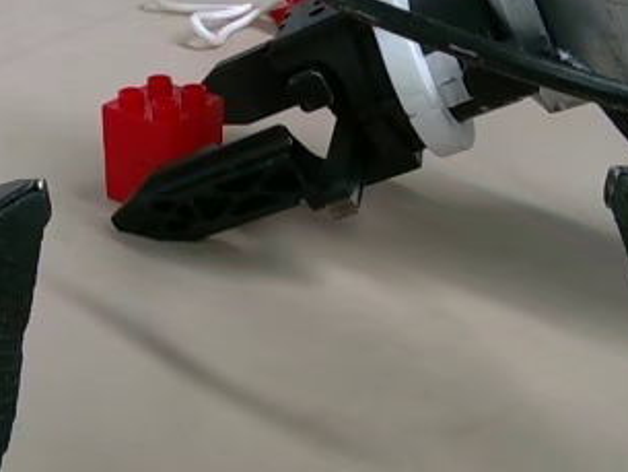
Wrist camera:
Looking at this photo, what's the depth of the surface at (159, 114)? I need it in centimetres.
26.0
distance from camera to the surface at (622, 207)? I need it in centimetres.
10.4
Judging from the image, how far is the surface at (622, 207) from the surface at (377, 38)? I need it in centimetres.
14.7
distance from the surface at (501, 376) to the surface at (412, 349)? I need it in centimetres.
2.5
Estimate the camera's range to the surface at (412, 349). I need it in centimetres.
23.4
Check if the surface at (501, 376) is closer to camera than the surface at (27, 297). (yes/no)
No.
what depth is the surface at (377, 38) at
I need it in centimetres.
23.9
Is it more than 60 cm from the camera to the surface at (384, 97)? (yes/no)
No.
